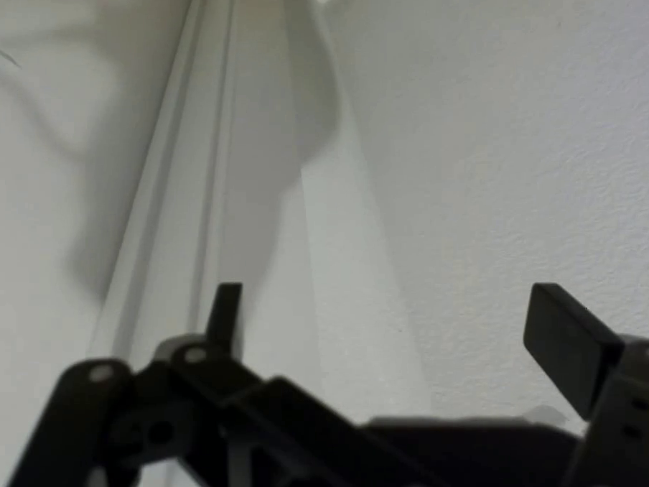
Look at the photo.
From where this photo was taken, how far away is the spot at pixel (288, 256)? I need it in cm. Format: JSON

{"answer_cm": 37.7}

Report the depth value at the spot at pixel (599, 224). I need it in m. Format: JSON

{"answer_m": 0.411}

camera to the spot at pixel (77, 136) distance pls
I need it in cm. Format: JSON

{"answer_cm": 41.4}

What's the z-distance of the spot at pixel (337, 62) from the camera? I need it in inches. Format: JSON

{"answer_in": 34.0}

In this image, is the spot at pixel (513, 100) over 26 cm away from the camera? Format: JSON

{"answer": true}

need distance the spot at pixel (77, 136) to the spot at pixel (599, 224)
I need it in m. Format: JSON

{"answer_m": 0.411}

